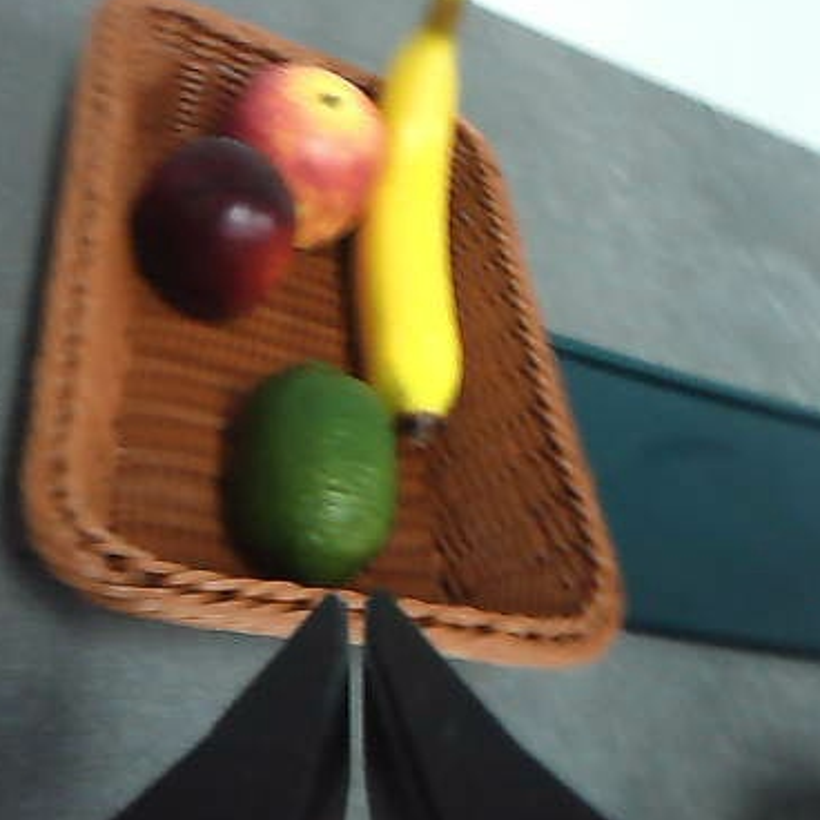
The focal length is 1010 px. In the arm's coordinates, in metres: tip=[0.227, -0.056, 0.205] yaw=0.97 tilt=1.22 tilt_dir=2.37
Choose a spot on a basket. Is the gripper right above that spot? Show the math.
Basket: at (119, 201)
Where the gripper would land: below the image
Offset right in the image ≈ -0.038 m
Offset up in the image ≈ 0.247 m
Image right, in the arm's axes = (cos(yaw), sin(yaw)) = (cos(0.97), sin(0.97)) = (0.565, 0.825)
Image up, in the arm's axes = (-sin(yaw), cos(yaw)) = (-0.825, 0.565)
Move = offset right · image right + offset up · image up = -0.038 · (0.565, 0.825) + 0.247 · (-0.825, 0.565) = (-0.225, 0.108) m
New position = tip + move = (0.227, -0.056) + (-0.225, 0.108) = (0.002, 0.052) m
Distance to move = √((-0.225)² + 0.108²) = 0.250 m
Lined up (within 0.02 m)? 0.250 ≥ 0.02, so no
